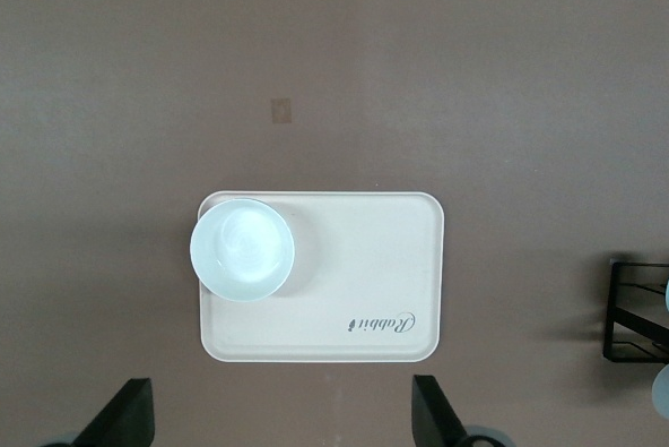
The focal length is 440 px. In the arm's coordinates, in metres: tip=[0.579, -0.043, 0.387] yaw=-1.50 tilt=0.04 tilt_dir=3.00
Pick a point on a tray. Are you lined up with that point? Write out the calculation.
Tray: pixel (376, 282)
Going straight down, the gripper lands at: (306, 228)
Error right in the picture ≈ 0.088 m
Error up in the picture ≈ -0.070 m
Picture right, in the arm's axes = (cos(yaw), sin(yaw)) = (cos(-1.50), sin(-1.50)) = (0.071, -0.997)
Picture up, in the arm's axes = (-sin(yaw), cos(yaw)) = (0.997, 0.071)
Move = error right × picture right + error up × picture up = 0.088 × (0.071, -0.997) + (-0.070) × (0.997, 0.071) = (-0.064, -0.093) m
Goal = tip + move = (0.579, -0.043) + (-0.064, -0.093) = (0.515, -0.136) m
Distance to move = √((-0.064)² + (-0.093)²) = 0.113 m
Lined up (within 0.02 m)? 0.113 ≥ 0.02, so no
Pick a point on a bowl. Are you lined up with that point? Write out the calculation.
Bowl: pixel (242, 249)
Going straight down, the gripper lands at: (306, 228)
Error right in the picture ≈ -0.080 m
Error up in the picture ≈ -0.021 m
Picture right, in the arm's axes = (cos(yaw), sin(yaw)) = (cos(-1.50), sin(-1.50)) = (0.071, -0.997)
Picture up, in the arm's axes = (-sin(yaw), cos(yaw)) = (0.997, 0.071)
Move = error right × picture right + error up × picture up = -0.080 × (0.071, -0.997) + (-0.021) × (0.997, 0.071) = (-0.027, 0.078) m
Goal = tip + move = (0.579, -0.043) + (-0.027, 0.078) = (0.552, 0.035) m
Distance to move = √((-0.027)² + 0.078²) = 0.083 m
Lined up (within 0.02 m)? 0.083 ≥ 0.02, so no
